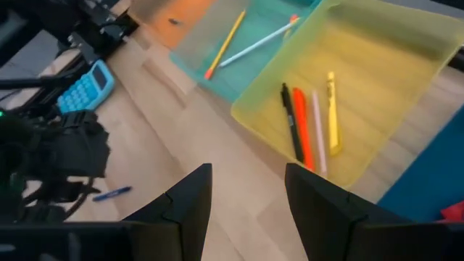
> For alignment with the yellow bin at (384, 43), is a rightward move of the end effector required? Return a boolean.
true
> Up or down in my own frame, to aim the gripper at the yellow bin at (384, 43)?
It's up.
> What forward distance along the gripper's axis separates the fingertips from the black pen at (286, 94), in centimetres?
29.1 cm more.
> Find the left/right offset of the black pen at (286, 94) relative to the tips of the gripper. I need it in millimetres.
79 mm right, more or less.
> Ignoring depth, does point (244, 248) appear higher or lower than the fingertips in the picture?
In the picture, point (244, 248) appears lower than the fingertips.
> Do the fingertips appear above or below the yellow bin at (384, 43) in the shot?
In the shot, the fingertips are below the yellow bin at (384, 43).
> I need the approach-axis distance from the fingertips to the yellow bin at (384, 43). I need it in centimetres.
Roughly 30.0 cm ahead of the tips.
